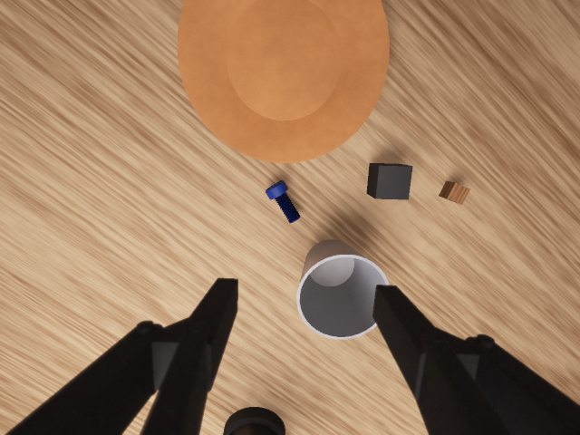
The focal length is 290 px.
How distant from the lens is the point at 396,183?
310 millimetres

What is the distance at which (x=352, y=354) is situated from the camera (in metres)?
0.402

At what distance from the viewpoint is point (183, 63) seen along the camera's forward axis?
29.4 cm

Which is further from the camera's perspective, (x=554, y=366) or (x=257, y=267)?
(x=554, y=366)

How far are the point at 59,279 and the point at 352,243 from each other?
0.368 metres

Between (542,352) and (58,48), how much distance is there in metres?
0.699

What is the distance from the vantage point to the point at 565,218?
1.182 ft

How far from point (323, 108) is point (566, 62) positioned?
0.876ft

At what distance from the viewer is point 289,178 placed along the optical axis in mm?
343

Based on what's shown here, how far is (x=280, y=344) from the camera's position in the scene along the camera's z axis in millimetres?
396

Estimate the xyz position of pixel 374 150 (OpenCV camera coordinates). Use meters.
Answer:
(0.097, -0.076, 0.337)

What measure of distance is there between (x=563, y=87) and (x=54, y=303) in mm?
653

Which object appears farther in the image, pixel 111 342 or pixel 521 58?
pixel 111 342

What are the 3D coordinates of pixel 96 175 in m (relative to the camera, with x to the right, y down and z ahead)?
(-0.222, -0.048, 0.338)

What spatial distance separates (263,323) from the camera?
0.388 metres

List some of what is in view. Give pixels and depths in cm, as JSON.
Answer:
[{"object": "plate", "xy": [283, 72], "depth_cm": 31.1}, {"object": "bolt", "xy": [283, 200], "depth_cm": 33.1}, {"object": "cube", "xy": [389, 180], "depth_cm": 30.9}, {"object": "cup", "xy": [338, 291], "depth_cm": 36.2}, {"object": "block", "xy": [454, 192], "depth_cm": 33.0}]

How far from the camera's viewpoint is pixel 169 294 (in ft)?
1.233

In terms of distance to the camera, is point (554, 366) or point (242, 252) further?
point (554, 366)
